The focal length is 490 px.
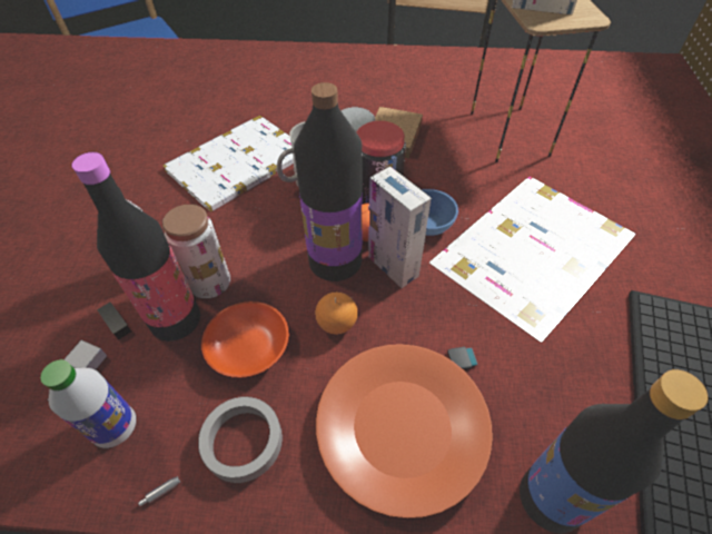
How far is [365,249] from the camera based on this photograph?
2.690 feet

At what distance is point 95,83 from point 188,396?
2.842 feet

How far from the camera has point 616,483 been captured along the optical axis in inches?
16.06

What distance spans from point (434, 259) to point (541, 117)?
47.8cm

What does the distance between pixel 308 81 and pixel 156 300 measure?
714 mm

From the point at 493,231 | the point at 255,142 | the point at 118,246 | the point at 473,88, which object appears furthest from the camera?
the point at 473,88

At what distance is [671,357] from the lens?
0.68m

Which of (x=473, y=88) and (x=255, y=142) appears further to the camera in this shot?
(x=473, y=88)

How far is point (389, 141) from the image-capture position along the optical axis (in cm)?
79.1

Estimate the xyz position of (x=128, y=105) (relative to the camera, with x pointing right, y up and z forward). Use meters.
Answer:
(-0.509, 0.362, 1.090)

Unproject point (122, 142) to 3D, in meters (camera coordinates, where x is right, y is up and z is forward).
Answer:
(-0.481, 0.256, 1.005)

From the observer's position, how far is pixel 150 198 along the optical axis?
901 millimetres

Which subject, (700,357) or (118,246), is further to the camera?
(700,357)

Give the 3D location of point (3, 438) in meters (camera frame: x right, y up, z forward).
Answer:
(-0.453, -0.221, 0.626)

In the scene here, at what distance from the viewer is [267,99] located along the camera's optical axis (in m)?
1.10

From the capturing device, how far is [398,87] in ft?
3.69

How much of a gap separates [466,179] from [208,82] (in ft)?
2.15

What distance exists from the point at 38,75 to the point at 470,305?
1.15 meters

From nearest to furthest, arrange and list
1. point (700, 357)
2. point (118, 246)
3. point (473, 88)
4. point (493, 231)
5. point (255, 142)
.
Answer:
point (118, 246) < point (700, 357) < point (493, 231) < point (255, 142) < point (473, 88)

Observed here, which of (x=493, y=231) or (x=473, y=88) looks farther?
(x=473, y=88)

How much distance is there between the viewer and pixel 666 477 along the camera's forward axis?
22.73 inches

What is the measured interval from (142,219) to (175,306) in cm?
14.3

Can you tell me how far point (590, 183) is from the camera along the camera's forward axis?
36.16 inches
